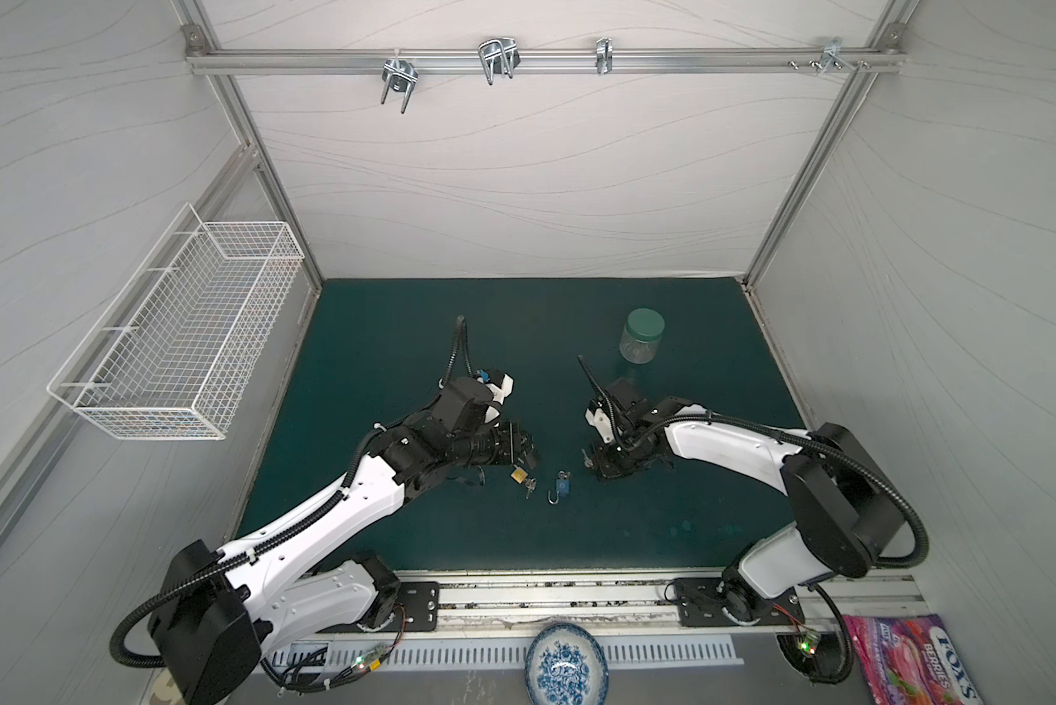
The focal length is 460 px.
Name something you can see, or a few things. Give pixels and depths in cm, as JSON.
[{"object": "aluminium base rail", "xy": [477, 601], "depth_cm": 76.9}, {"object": "pink Fox's candy bag", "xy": [908, 658], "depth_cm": 69.3}, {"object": "blue white patterned plate", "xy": [565, 664], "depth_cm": 69.7}, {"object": "white wire basket", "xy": [179, 349], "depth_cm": 69.9}, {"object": "brass padlock with keys", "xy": [518, 474], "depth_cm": 89.0}, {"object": "clear jar green lid", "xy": [645, 326], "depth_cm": 101.1}]
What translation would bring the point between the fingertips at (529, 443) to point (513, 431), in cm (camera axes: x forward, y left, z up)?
-9.3, 2.5, 4.1
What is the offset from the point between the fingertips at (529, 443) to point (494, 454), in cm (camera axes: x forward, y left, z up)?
-9.6, 5.4, 0.9
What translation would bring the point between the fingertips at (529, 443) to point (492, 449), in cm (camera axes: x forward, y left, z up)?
-10.0, 5.7, 1.7
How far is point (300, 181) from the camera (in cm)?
102.9
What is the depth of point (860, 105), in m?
0.889
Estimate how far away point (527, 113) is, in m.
0.916
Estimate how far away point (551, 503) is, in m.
0.862
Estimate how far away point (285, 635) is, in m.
0.504
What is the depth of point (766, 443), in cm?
52.3
